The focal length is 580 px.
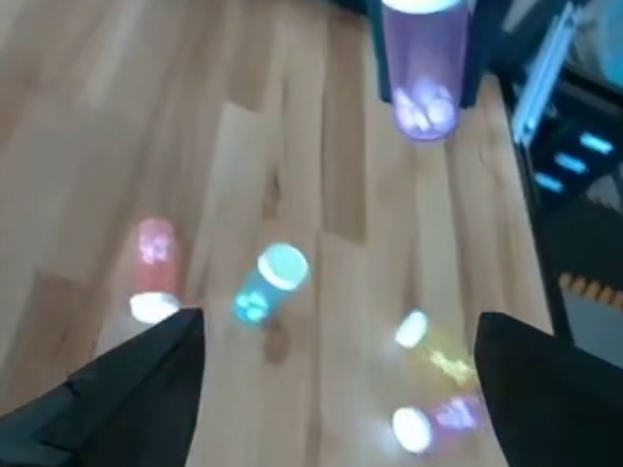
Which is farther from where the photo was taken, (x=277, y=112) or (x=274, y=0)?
(x=274, y=0)

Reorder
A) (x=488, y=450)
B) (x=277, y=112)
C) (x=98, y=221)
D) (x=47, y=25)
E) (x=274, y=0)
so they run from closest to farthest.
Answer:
(x=98, y=221) → (x=488, y=450) → (x=47, y=25) → (x=277, y=112) → (x=274, y=0)

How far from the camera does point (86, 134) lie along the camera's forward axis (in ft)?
1.30

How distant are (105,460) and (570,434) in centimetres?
5.9

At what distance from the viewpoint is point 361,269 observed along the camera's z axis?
438mm

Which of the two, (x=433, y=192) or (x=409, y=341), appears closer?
(x=409, y=341)

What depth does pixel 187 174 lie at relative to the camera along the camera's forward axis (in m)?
0.41

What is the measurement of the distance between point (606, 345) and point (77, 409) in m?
2.13

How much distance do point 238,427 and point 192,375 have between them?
25.6 centimetres

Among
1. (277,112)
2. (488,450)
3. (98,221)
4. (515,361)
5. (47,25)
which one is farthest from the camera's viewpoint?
(277,112)

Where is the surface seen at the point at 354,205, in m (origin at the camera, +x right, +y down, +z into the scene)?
(0.035, -0.023, 0.472)

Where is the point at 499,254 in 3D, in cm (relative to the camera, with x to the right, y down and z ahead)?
(16.8, 1.9, 51.8)

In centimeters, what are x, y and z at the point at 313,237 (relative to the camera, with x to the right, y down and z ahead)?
(0.1, 0.3, 43.4)

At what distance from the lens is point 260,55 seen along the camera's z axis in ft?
1.71

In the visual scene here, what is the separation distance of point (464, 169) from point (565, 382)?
1.654 ft

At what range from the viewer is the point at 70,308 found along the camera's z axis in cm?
32.7

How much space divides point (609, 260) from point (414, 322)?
2.03 meters

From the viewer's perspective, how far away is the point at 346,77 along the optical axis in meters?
0.56

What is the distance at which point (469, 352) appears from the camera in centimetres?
44.0

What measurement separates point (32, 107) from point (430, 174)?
33.6cm

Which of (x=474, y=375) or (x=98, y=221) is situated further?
(x=474, y=375)

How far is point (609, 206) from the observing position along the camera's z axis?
2.36m

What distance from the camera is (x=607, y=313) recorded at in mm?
2000
